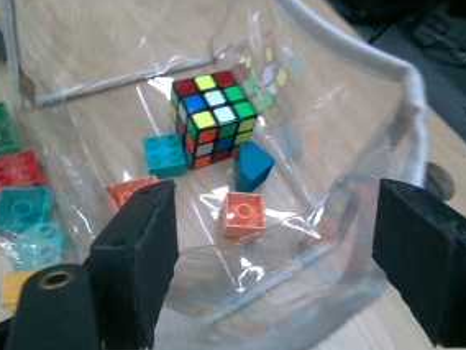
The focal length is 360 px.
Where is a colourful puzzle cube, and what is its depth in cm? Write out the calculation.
Pixel: (214, 112)
Edge pixels: (201, 76), (228, 157)
Apparent size = √((228 − 201)² + (157 − 76)²) = 85 px
Real size ≈ 7.4 cm
Depth = focal length × real size ÷ apparent size = 360 × 7.4 ÷ 85 = 31.3 cm
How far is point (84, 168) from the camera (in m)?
0.301
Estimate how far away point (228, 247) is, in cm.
29.4
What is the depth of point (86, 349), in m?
0.049
